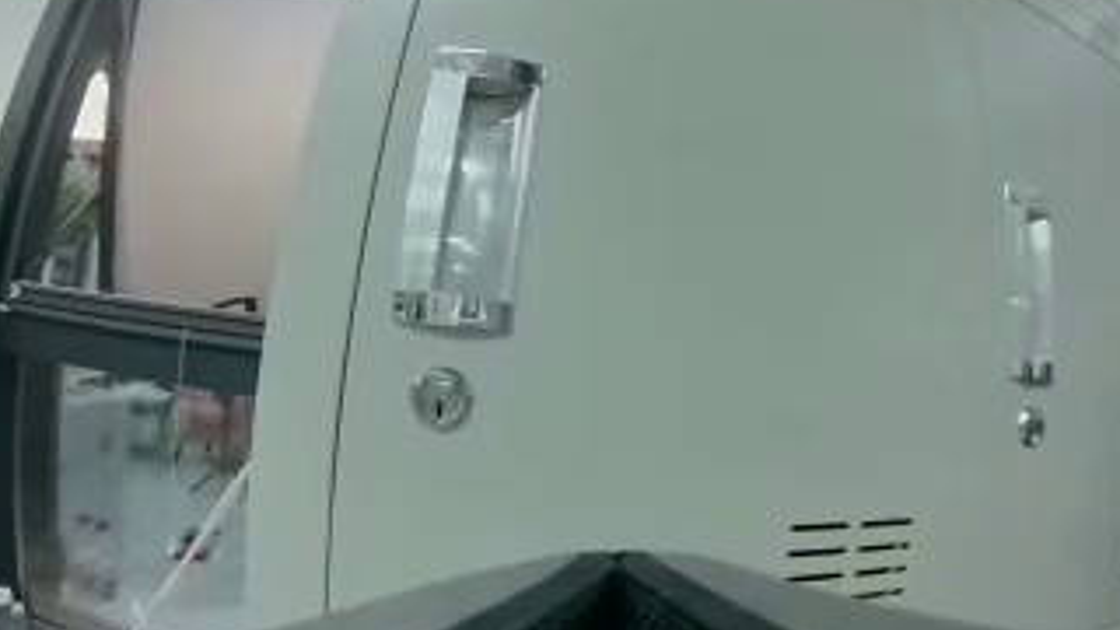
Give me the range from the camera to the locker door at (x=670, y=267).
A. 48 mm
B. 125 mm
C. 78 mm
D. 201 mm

D. 201 mm

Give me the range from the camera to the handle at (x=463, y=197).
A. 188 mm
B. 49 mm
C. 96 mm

A. 188 mm

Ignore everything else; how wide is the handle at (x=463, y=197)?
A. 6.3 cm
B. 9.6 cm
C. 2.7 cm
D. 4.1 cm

D. 4.1 cm

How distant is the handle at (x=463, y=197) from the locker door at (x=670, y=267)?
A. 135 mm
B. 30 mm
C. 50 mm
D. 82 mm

D. 82 mm

